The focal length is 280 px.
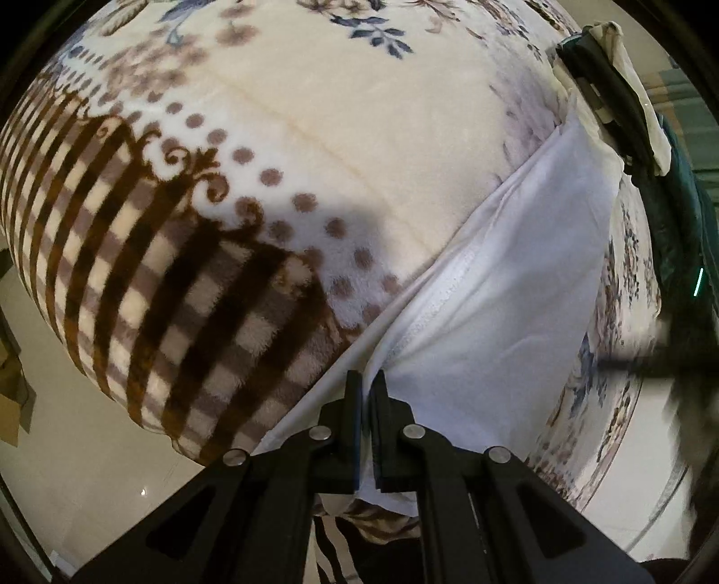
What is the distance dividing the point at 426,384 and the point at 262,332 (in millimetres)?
102

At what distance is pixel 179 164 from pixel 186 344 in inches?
3.75

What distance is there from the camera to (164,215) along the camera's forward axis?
0.108 m

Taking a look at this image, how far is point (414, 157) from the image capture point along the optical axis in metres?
0.158

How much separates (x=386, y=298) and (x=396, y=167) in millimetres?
82

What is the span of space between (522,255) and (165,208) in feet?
0.765

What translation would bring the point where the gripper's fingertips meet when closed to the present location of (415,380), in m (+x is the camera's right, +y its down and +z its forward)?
(0.034, 0.011, 0.028)

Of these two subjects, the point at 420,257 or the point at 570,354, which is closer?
the point at 420,257

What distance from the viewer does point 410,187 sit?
15.7 cm

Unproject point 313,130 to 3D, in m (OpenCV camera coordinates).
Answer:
(-0.026, -0.101, 0.133)

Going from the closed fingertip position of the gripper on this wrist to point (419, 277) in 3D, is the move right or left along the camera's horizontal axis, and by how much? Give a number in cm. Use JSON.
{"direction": "right", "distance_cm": 3.4}

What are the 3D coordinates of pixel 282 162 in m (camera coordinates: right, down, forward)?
(-0.041, -0.076, 0.129)

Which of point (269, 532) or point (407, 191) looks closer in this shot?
point (269, 532)

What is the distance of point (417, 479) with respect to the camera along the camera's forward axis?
0.066 metres

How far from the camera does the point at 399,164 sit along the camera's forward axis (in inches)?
6.06

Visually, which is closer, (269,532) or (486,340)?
(269,532)

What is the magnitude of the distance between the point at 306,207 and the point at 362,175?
3.9 cm

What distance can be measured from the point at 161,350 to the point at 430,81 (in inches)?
10.63

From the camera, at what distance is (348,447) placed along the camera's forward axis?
0.076 metres

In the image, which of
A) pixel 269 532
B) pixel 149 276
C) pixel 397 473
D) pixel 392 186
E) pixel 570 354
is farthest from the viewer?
pixel 570 354

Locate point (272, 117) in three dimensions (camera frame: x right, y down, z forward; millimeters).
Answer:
(-49, -107, 124)

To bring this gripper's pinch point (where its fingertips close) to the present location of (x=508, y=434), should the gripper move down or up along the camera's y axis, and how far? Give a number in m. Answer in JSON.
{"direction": "down", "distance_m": 0.076}

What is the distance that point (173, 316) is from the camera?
11.5 centimetres

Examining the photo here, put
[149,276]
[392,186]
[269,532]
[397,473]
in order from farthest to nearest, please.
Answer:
[392,186] > [149,276] > [397,473] > [269,532]

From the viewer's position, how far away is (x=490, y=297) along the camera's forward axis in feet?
0.574

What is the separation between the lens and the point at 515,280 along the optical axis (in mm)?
179

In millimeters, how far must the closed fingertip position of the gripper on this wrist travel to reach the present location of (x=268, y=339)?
49
